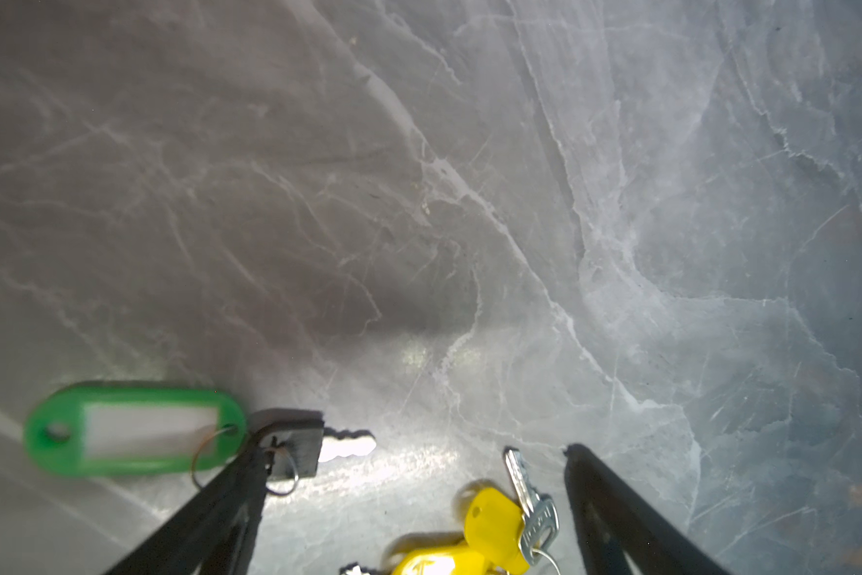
Query: Hey, is the hand aimed at the green tag at [98, 430] to within about 4 cm? (yes/no)
Result: No
Query: 5 cm forward along the gripper axis — would that still leave it short of the yellow tag at [495, 516]? (yes/no)
Result: No
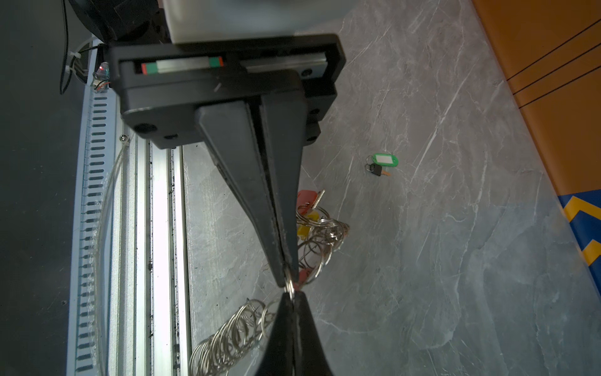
Query: 43 cm forward along the gripper axis — would that still leave it short of the green-tagged key? (yes/no)
Result: No
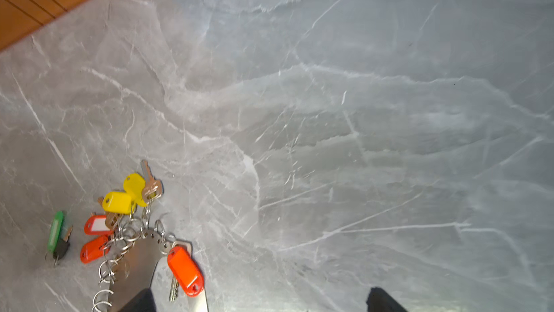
Query: 10 cm forward along the gripper axis — would that still leave it short of the yellow tag at [133, 183]? (yes/no)
Result: Yes
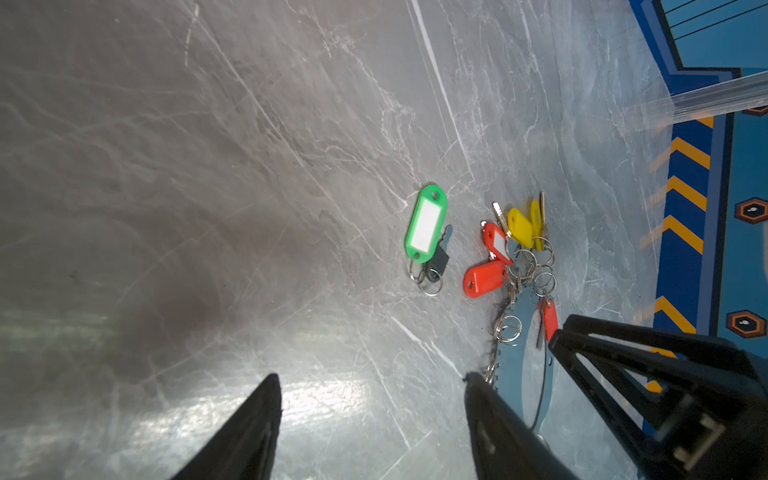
Query: 10 cm forward along the gripper axis — would that still leave it short of the yellow tag at [521, 227]? (yes/no)
Result: Yes
